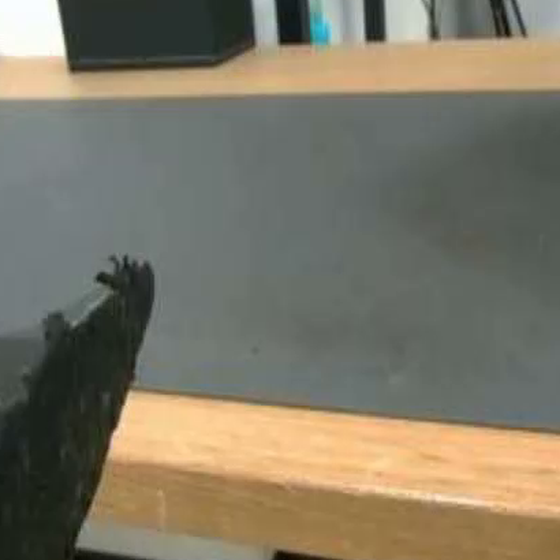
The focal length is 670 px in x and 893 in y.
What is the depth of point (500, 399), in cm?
25.5
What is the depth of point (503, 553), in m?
0.230
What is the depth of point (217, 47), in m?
0.791
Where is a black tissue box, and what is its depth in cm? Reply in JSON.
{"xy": [172, 10], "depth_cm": 77.3}
